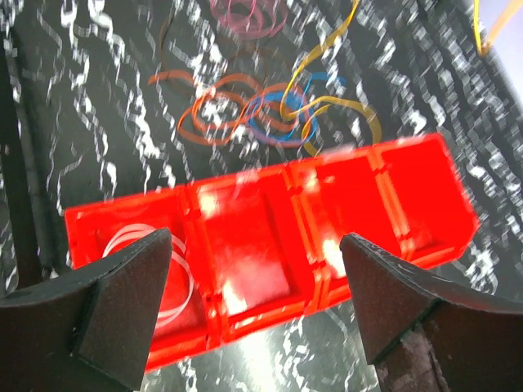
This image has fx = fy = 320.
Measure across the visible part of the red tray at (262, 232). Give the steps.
True size ≈ 17.7 cm
Edges: (260, 170), (291, 318)
Size in pixels = √((291 − 260)² + (318 − 170)²) = 151 px
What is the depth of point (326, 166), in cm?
40.8
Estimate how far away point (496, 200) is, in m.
0.550
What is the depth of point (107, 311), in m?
0.084
